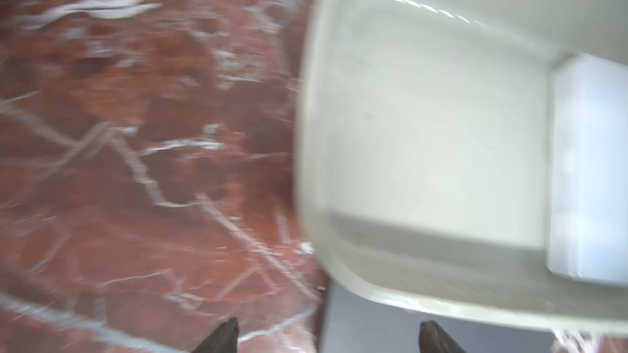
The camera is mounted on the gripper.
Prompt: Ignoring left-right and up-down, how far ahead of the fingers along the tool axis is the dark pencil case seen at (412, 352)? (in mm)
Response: 47 mm

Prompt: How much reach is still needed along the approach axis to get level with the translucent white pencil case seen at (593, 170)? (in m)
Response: 0.140 m

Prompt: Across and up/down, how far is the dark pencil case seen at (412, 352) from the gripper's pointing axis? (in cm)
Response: 6.3 cm to the right, 8.7 cm down

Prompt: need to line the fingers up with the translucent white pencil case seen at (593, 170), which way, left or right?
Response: right

